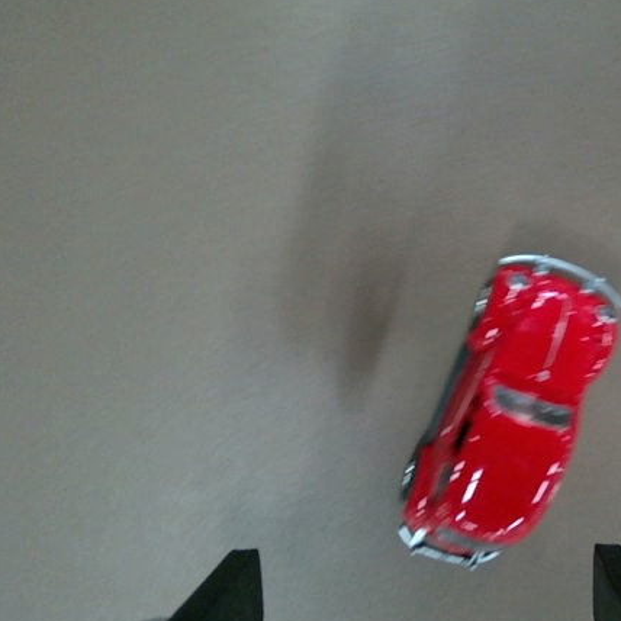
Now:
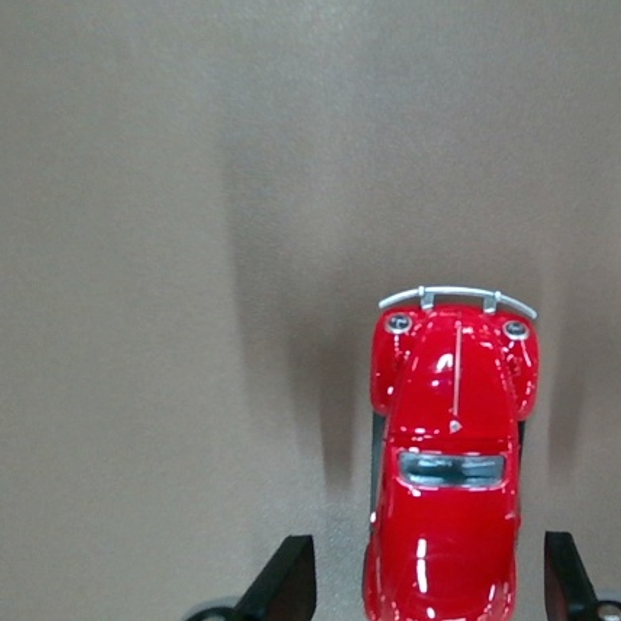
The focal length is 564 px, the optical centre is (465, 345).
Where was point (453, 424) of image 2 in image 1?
[541, 375]
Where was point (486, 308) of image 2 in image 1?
[586, 288]
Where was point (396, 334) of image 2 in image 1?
[513, 290]
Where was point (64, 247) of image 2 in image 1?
[242, 126]
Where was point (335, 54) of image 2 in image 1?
[530, 38]
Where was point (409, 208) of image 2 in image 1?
[544, 186]
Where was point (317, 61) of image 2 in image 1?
[513, 39]
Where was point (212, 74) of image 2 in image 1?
[422, 19]
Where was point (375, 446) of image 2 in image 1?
[456, 370]
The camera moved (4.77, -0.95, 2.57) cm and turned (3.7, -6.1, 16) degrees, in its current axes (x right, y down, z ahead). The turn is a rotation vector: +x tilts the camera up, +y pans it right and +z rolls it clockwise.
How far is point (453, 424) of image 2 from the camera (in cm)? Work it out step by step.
In image 1: (541, 375)
Lens distortion: small
Without the rotation = (541, 375) rotated by (-3.7, 6.1, -16) degrees = (614, 381)
Shift in x = 614 − 453 = 161 px
Pixels from centre = 614 − 465 = 149 px
Depth = (focal length × move right − pixels from centre × move ahead) ÷ shift = (564 × 4.77 − 149 × 2.57) ÷ 161 = (2690.28 − 382.93) ÷ 161 = 2307.35 ÷ 161 = 14.3 cm
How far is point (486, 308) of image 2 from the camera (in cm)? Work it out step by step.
In image 1: (586, 288)
Lens distortion: small
Without the rotation = (586, 288) rotated by (-3.7, 6.1, -16) degrees = (633, 283)
Shift in x = 633 − 486 = 147 px
Pixels from centre = 633 − 465 = 168 px
Depth = (focal length × move right − pixels from centre × move ahead) ÷ shift = (564 × 4.77 − 168 × 2.57) ÷ 147 = (2690.28 − 431.76) ÷ 147 = 2258.52 ÷ 147 = 15.4 cm
